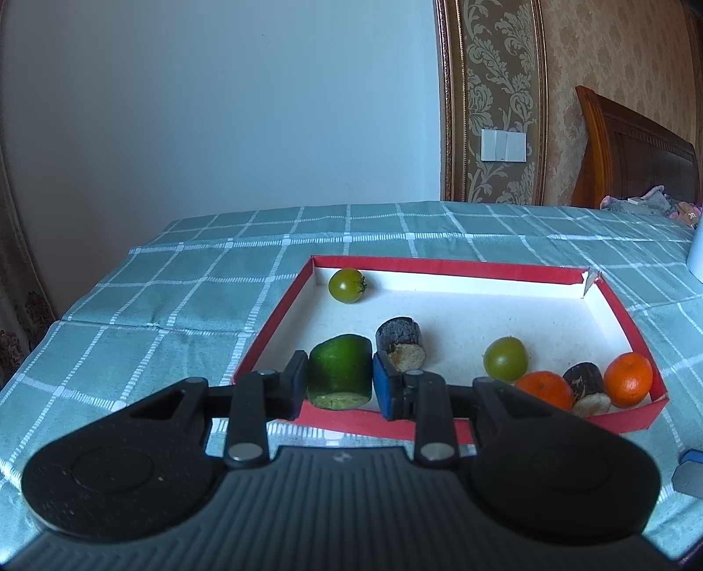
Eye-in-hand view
[request] Distance from pixel (x=514, y=215) to pixel (x=506, y=341), in centimetres?
[reply] 43.4
[request] Pixel (x=502, y=180) vs pixel (x=340, y=459): how much deeper into the scene is the first, in centimetres?
[reply] 79.1
[request] Pixel (x=416, y=339) to pixel (x=208, y=262), how far, in centimetres?
[reply] 32.9
[request] Compute the depth of pixel (x=208, y=262) in camera coordinates. (in centimetres)
[reply] 43.9
[request] Need the farther of pixel (x=469, y=199) and pixel (x=514, y=215) from the camera.
[reply] pixel (x=469, y=199)
[request] What depth would a depth sensor at the camera report for pixel (x=416, y=339), in centimetres?
[reply] 22.7
[request] What is the distance between the camera and pixel (x=506, y=341), in centimetres?
[reply] 21.6
